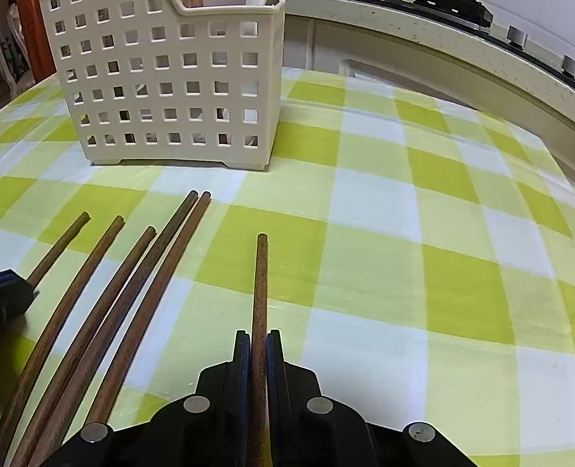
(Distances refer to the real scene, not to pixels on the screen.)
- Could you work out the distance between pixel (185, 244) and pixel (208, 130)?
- ~0.08 m
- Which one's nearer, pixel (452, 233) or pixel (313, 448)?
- pixel (313, 448)
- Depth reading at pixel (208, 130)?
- ~0.19 m
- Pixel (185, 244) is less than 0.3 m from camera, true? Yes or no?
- yes
